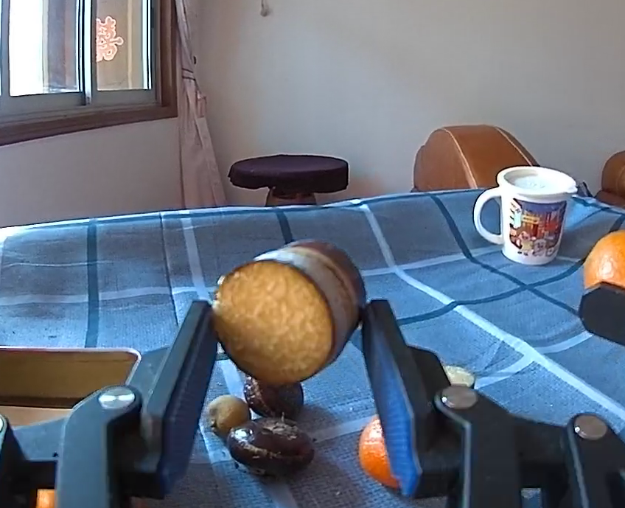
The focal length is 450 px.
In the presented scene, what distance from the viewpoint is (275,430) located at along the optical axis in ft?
0.73

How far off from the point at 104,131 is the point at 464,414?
196.1 centimetres

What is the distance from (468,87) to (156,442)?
266.4 centimetres

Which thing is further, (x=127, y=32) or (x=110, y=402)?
(x=127, y=32)

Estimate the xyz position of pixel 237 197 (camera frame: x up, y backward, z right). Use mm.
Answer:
(331, -2652, -446)

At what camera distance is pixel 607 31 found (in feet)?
6.86

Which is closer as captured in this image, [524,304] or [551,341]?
[551,341]

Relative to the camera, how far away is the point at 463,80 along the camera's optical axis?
7.747 feet

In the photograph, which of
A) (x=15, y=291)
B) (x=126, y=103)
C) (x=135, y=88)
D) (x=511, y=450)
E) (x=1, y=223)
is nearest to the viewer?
(x=511, y=450)

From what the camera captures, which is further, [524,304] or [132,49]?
[132,49]

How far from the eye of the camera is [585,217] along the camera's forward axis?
526mm

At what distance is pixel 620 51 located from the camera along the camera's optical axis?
2121 mm

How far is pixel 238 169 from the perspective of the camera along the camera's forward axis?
217.7cm

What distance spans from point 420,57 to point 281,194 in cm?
113.6

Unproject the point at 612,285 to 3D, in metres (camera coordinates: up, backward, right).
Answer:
(-0.014, -0.128, 0.101)

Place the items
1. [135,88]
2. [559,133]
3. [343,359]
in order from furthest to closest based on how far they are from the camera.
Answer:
[559,133] → [135,88] → [343,359]

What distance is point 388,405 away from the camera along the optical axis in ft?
0.30

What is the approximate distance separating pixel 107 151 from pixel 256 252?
1.59 meters

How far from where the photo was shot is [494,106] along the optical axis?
7.809 feet

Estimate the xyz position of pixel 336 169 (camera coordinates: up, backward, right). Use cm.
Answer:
(40.7, -215.1, 11.7)

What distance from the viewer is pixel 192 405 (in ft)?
0.30

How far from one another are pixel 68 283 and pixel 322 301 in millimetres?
369

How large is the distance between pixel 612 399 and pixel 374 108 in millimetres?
2440
